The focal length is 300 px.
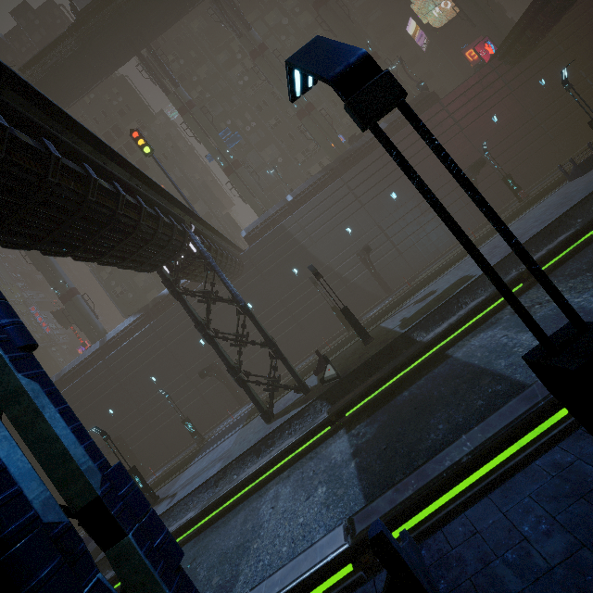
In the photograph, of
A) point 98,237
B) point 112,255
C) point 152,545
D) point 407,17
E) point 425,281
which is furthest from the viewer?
point 407,17

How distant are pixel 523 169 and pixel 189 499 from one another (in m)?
37.8

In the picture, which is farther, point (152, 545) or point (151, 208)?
point (151, 208)

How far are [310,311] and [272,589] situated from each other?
23.7 m

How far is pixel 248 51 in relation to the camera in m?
34.4

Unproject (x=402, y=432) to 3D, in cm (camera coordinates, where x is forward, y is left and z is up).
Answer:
(920, -329, -421)

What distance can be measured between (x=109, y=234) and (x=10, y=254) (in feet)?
291

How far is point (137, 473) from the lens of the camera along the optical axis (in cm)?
1730

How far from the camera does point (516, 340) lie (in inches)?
372

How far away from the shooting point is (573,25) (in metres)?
28.5

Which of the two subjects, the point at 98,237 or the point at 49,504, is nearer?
the point at 49,504

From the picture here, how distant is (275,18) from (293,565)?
5700 centimetres

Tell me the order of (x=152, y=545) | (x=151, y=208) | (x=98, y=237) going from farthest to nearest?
(x=151, y=208) → (x=98, y=237) → (x=152, y=545)

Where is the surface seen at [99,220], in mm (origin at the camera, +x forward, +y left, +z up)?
(9914, 6584, 2556)

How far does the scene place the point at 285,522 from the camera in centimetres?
915

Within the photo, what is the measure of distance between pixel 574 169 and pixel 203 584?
27.5 metres

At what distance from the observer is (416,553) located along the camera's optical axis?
3990 millimetres

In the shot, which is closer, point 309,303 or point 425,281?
point 425,281

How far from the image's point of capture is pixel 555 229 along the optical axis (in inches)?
547

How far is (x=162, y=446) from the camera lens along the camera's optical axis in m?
29.7

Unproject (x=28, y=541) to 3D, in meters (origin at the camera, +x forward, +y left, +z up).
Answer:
(2.31, 2.09, -1.91)

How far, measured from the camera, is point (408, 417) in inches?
383

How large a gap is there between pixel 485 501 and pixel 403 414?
5917mm
